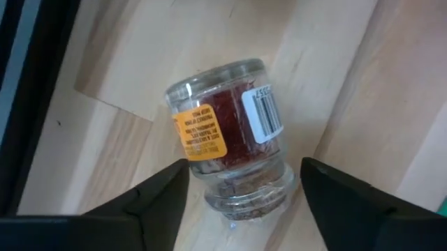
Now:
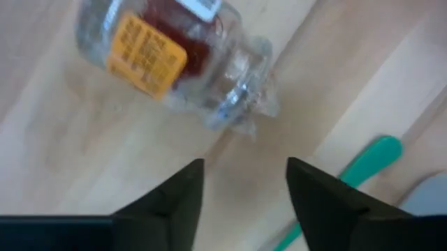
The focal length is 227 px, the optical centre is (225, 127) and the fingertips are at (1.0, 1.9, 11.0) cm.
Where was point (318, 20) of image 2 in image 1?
[359, 77]
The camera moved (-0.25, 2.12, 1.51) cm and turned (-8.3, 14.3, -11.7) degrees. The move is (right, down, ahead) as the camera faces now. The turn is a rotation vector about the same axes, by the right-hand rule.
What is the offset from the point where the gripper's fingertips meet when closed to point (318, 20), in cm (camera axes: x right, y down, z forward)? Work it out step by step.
Match in image 1: (359, 77)
Lens distortion: small
With the camera's turn undone = (359, 77) rotated by (8.3, -14.3, 11.7) degrees = (304, 70)
Disparity in y = 70 - 20 = 50 px
Pixels from centre = 70 - 127 = -57 px
Depth = (focal length * move down - pixels from centre * move ahead) / disparity = (227 * 2.12 - (-57) * 1.51) / 50 = (481.24 - (-86.07)) / 50 = 567.31 / 50 = 11.3 cm
Right of the camera = (x - centre x) * depth / focal length = (318 - 225) * 11.3 / 227 = 4.6 cm
Down from the camera = (y - centre y) * depth / focal length = (20 - 127) * 11.3 / 227 = -5.3 cm
Offset = (right, down, depth) - fingertips = (4.6, -5.3, 11.3) - (1.0, 1.9, 11.0) = (3.6, -7.2, 0.3) cm
If I closed now, would that point be between the fingertips? no
